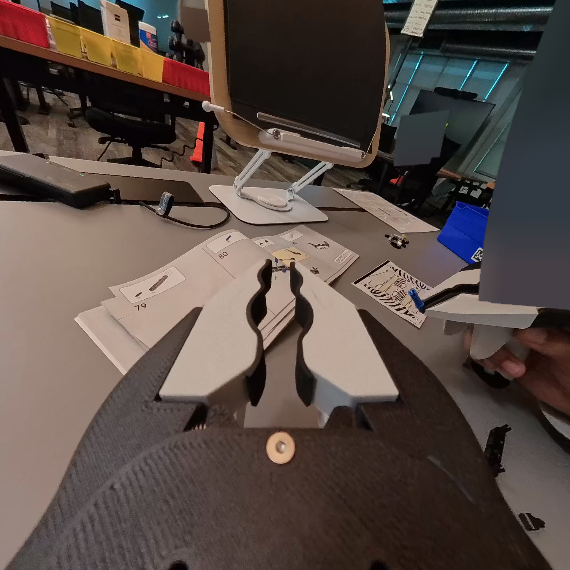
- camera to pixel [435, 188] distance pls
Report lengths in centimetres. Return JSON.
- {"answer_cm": 454}
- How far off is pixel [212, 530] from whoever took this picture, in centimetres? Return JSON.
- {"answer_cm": 4}
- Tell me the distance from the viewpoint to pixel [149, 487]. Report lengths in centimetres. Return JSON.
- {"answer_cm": 4}
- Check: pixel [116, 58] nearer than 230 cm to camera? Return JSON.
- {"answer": true}
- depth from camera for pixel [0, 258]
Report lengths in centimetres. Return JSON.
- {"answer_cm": 22}
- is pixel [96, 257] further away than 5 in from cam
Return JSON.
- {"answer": true}
